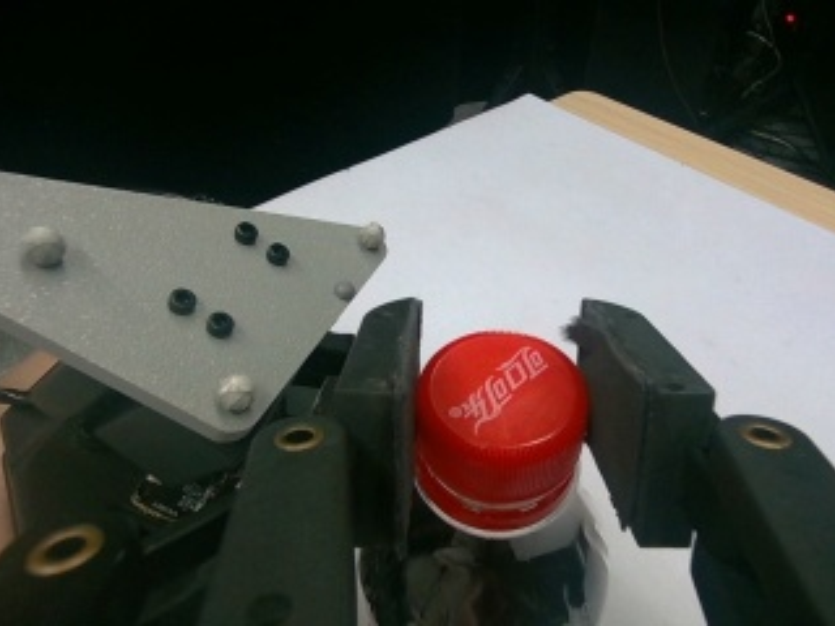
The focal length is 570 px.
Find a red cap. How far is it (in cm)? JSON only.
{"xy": [502, 423], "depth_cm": 8.8}
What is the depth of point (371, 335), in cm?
9.1
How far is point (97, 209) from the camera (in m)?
0.091
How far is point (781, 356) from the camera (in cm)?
35.6
